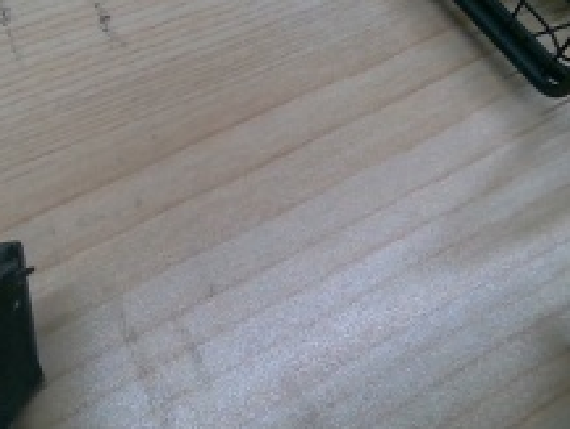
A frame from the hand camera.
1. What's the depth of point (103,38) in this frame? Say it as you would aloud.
Thirteen centimetres.
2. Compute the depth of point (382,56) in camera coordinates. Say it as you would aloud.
Thirteen centimetres.
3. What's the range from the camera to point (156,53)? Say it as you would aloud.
Thirteen centimetres.
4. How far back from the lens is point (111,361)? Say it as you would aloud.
Nine centimetres.
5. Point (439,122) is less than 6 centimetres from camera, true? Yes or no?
No.
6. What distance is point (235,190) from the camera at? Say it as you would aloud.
Eleven centimetres.
